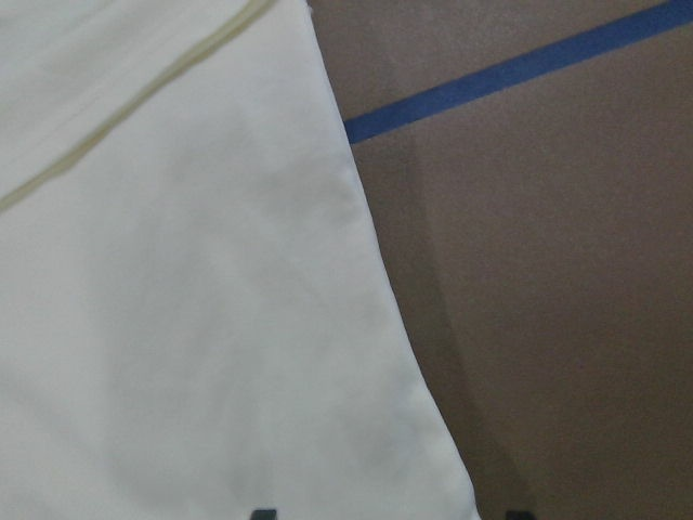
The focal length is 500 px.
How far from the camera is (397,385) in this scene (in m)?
0.168

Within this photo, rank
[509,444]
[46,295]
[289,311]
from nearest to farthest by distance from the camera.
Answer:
[509,444] → [289,311] → [46,295]

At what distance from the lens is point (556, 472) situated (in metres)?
0.157

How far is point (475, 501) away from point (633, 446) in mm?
51

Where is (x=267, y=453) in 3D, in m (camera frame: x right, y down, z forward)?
(-0.028, 0.069, 0.176)

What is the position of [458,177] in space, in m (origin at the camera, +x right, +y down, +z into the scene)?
(0.040, -0.029, 0.179)

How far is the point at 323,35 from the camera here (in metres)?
0.200

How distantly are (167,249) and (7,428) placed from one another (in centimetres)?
9.8

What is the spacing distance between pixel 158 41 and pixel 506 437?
0.679ft

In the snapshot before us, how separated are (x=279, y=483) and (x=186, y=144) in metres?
0.133

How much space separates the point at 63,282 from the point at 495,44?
19.3cm

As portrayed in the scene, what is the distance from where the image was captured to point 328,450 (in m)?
0.171

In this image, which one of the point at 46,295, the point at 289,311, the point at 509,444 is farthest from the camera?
the point at 46,295

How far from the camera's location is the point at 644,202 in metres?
0.164

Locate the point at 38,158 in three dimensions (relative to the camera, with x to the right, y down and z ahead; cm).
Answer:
(-13.4, -4.3, 21.6)

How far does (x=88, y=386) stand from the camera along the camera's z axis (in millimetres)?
196

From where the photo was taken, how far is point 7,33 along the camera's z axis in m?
0.235

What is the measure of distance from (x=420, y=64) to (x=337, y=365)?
11.6cm

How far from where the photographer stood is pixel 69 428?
195 millimetres

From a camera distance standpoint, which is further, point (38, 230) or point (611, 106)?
point (38, 230)

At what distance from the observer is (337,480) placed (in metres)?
0.169

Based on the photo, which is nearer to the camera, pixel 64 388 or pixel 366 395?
pixel 366 395
